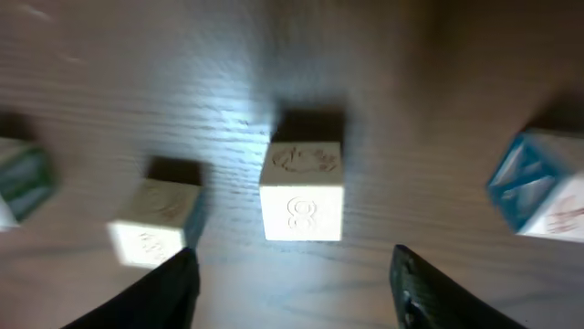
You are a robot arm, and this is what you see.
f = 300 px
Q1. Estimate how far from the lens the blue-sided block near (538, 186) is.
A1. Close to 10.5 cm.

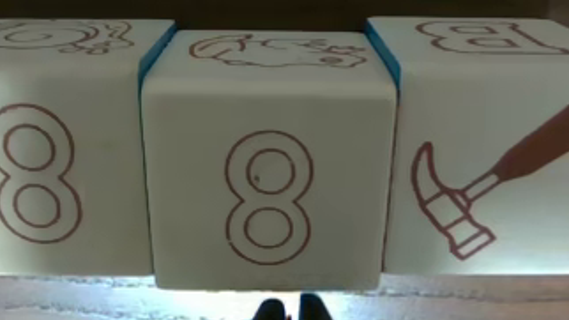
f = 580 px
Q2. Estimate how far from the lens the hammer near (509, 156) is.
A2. Close to 7.1 cm.

